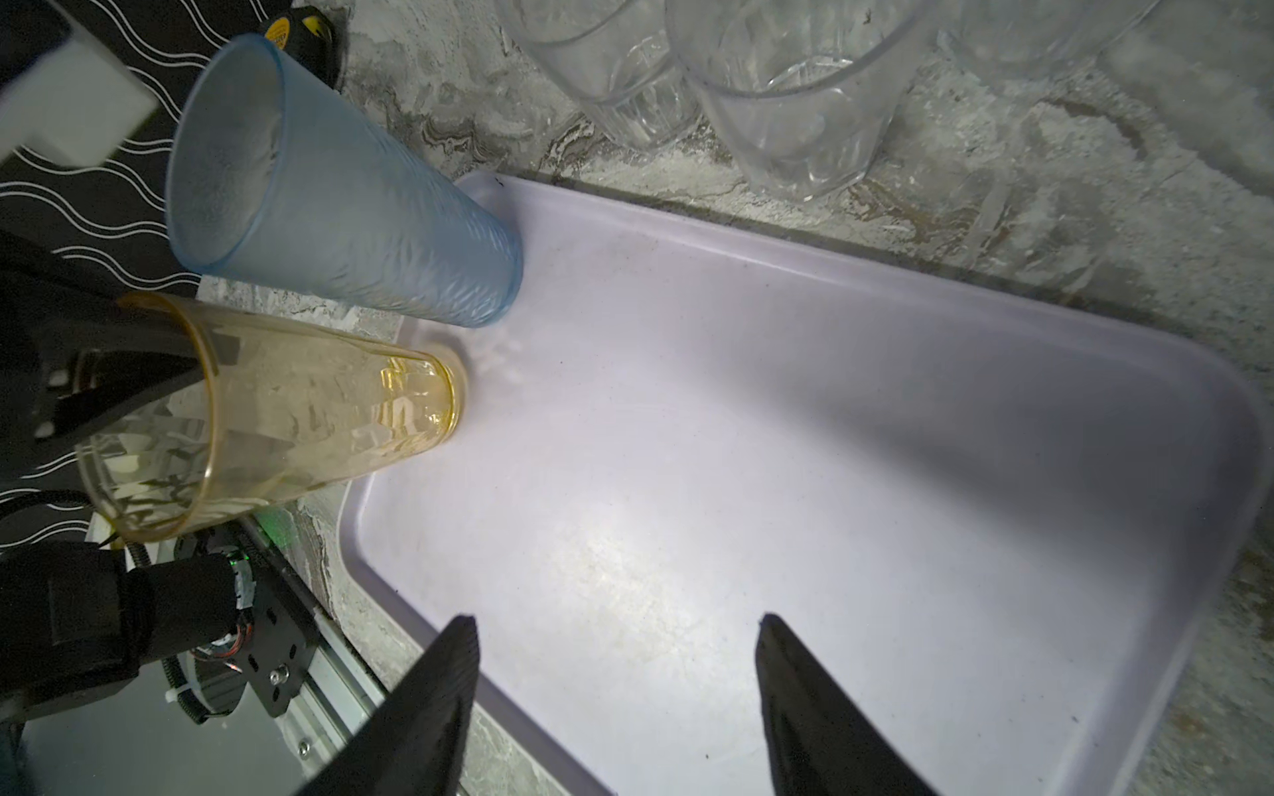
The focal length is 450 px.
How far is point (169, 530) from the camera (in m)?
0.157
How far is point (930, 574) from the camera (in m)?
0.175
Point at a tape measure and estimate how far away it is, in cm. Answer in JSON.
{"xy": [298, 28], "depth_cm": 35.6}
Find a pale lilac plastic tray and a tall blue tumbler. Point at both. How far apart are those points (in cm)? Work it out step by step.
Pale lilac plastic tray: pixel (962, 473), depth: about 17.4 cm
Tall blue tumbler: pixel (307, 205), depth: about 16.0 cm
Gap in the image plane: about 26.3 cm
Depth gap = 17.4 - 16.0 = 1.4 cm
Total distance = sqrt(gap in the image plane^2 + depth gap^2) = sqrt(26.3^2 + 1.4^2) = 26.3 cm
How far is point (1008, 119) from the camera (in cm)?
18.1
